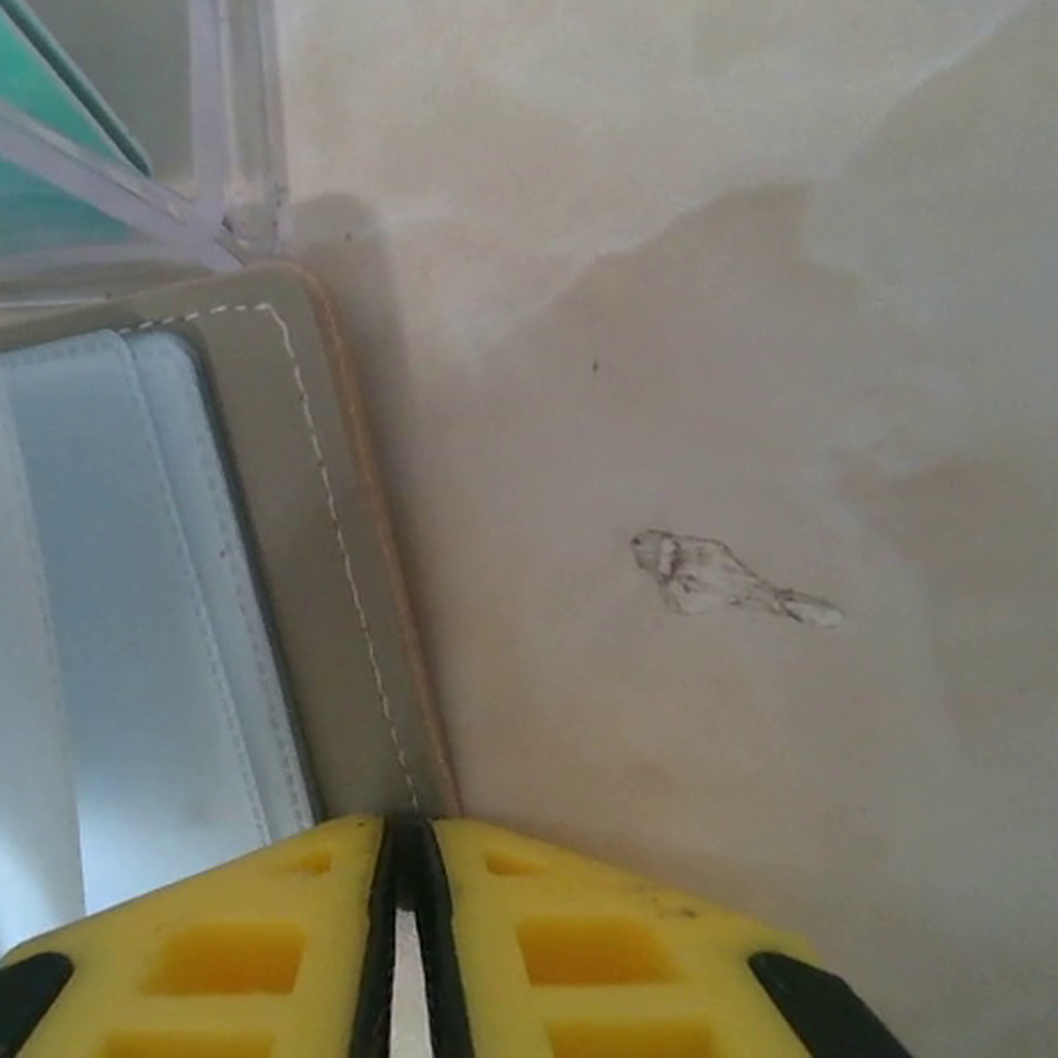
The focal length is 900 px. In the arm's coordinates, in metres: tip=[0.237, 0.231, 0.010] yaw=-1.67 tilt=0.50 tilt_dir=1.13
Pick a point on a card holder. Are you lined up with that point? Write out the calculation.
Card holder: pixel (177, 796)
Where the gripper would land: (415, 859)
Error right in the picture ~ -0.022 m
Error up in the picture ~ 0.008 m
Picture right, in the arm's axes = (cos(yaw), sin(yaw)) = (cos(-1.67), sin(-1.67)) = (-0.099, -0.995)
Picture up, in the arm's axes = (-sin(yaw), cos(yaw)) = (0.995, -0.099)
Move = error right * picture right + error up * picture up = -0.022 * (-0.099, -0.995) + 0.008 * (0.995, -0.099) = (0.010, 0.021) m
Goal = tip + move = (0.237, 0.231) + (0.010, 0.021) = (0.247, 0.252) m
Distance to move = sqrt(0.010**2 + 0.021**2) = 0.023 m
Lined up (within 0.02 m)? 0.023 >= 0.02, so no
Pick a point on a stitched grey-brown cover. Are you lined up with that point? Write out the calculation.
Stitched grey-brown cover: pixel (263, 332)
Where the gripper would land: (415, 859)
Error right in the picture ~ -0.011 m
Error up in the picture ~ 0.054 m
Picture right, in the arm's axes = (cos(yaw), sin(yaw)) = (cos(-1.67), sin(-1.67)) = (-0.099, -0.995)
Picture up, in the arm's axes = (-sin(yaw), cos(yaw)) = (0.995, -0.099)
Move = error right * picture right + error up * picture up = -0.011 * (-0.099, -0.995) + 0.054 * (0.995, -0.099) = (0.055, 0.006) m
Goal = tip + move = (0.237, 0.231) + (0.055, 0.006) = (0.292, 0.237) m
Distance to move = sqrt(0.055**2 + 0.006**2) = 0.055 m
Lined up (within 0.02 m)? 0.055 >= 0.02, so no
